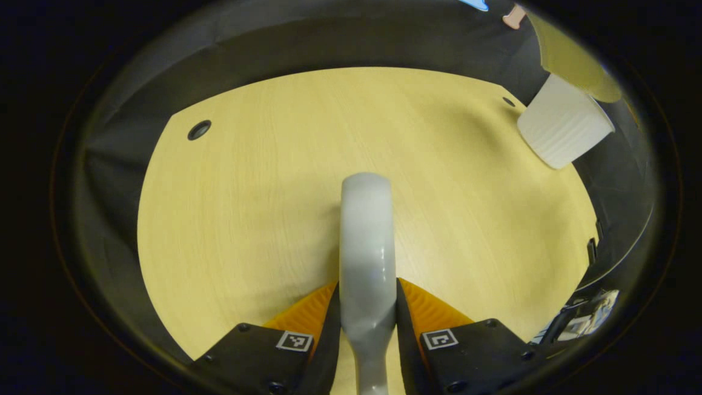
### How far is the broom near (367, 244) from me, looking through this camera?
Measured from the camera, the broom near (367, 244) is 12.6 cm away.

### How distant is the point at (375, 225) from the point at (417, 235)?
distance from the point at (417, 235) to the point at (375, 225) is roughly 9.5 cm

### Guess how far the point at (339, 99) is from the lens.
The depth of the point at (339, 99) is 30.2 cm.

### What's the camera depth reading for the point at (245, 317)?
The point at (245, 317) is at a depth of 15.0 cm.

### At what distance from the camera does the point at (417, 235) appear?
From the lens, the point at (417, 235) is about 20.4 cm away.

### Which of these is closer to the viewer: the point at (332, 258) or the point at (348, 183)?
Weighing the point at (332, 258) against the point at (348, 183) for camera distance, the nearer is the point at (348, 183).

